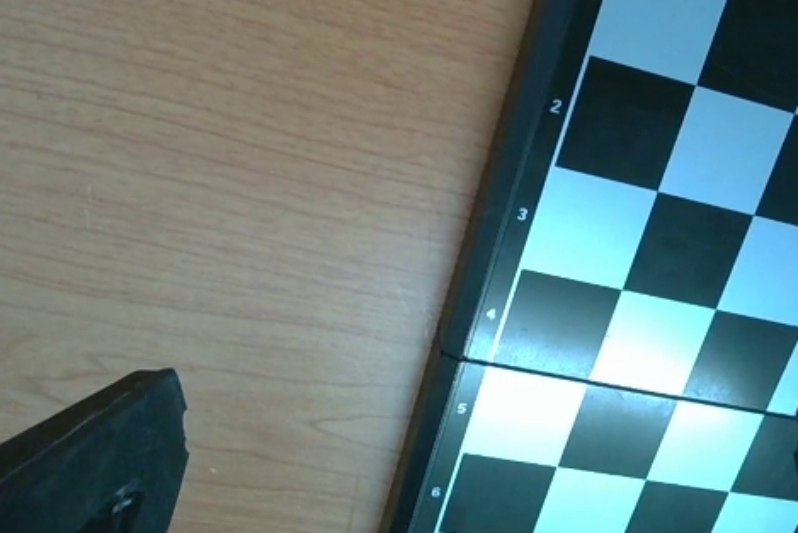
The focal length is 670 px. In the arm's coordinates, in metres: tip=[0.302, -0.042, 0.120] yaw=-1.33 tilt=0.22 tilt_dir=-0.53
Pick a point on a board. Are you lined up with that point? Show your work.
Board: at (766, 254)
Going straight down, the gripper lands at: (437, 188)
Error right in the picture ≈ 0.098 m
Error up in the picture ≈ -0.021 m
Picture right, in the arm's axes = (cos(yaw), sin(yaw)) = (cos(-1.33), sin(-1.33)) = (0.238, -0.971)
Picture up, in the arm's axes = (-sin(yaw), cos(yaw)) = (0.971, 0.238)
Move = error right × picture right + error up × picture up = 0.098 × (0.238, -0.971) + (-0.021) × (0.971, 0.238) = (0.003, -0.100) m
Goal = tip + move = (0.302, -0.042) + (0.003, -0.100) = (0.305, -0.142) m
Length of the move = √(0.003² + (-0.100)²) = 0.100 m
Lined up (within 0.02 m)? 0.100 ≥ 0.02, so no
